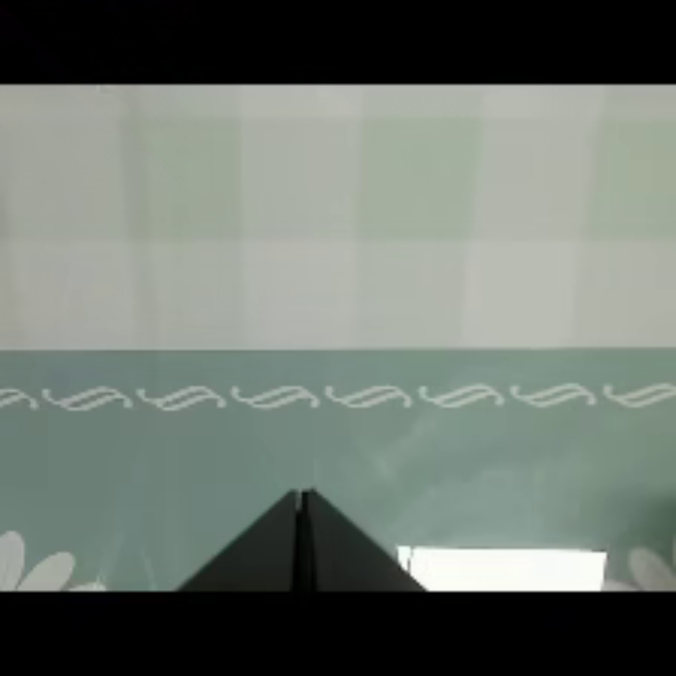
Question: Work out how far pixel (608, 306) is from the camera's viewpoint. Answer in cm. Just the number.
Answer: 26.0

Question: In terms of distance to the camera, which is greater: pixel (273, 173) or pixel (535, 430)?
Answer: pixel (535, 430)

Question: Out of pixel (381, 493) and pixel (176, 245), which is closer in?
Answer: pixel (176, 245)

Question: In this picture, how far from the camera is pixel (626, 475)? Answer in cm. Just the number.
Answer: 28.7

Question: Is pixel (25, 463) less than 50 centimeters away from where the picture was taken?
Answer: yes

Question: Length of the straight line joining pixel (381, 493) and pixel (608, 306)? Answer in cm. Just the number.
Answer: 11.5

